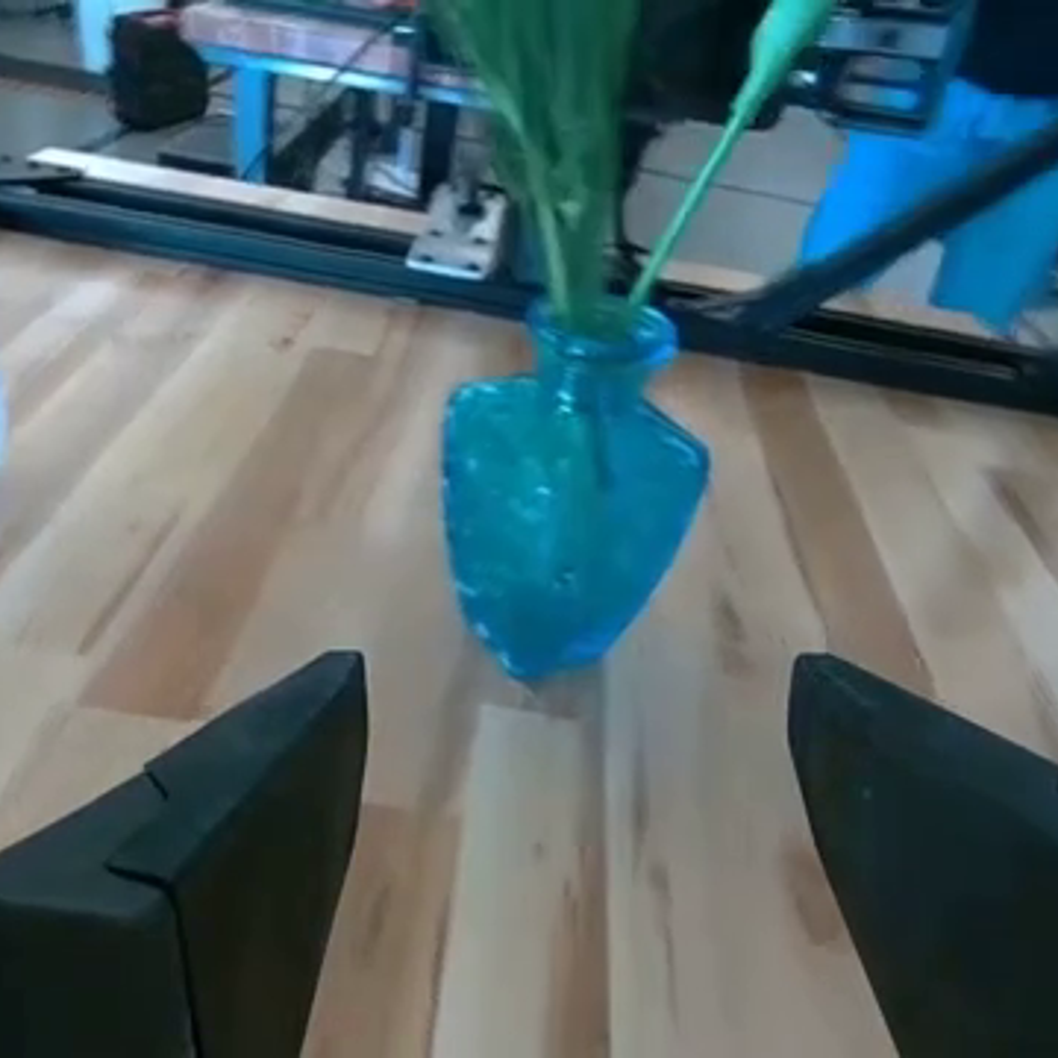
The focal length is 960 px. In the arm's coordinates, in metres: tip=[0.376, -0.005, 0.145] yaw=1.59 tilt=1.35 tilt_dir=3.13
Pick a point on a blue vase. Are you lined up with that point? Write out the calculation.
Blue vase: pixel (571, 465)
Spot straight below the gripper: below the image
Gap right in the image ≈ 0.018 m
Gap up in the image ≈ 0.176 m
Image right, in the arm's axes = (cos(yaw), sin(yaw)) = (cos(1.59), sin(1.59)) = (-0.019, 1.000)
Image up, in the arm's axes = (-sin(yaw), cos(yaw)) = (-1.000, -0.019)
Move = gap right × image right + gap up × image up = 0.018 × (-0.019, 1.000) + 0.176 × (-1.000, -0.019) = (-0.176, 0.015) m
Goal = tip + move = (0.376, -0.005) + (-0.176, 0.015) = (0.200, 0.010) m
Length of the move = √((-0.176)² + 0.015²) = 0.177 m
Lined up (within 0.02 m)? 0.177 ≥ 0.02, so no
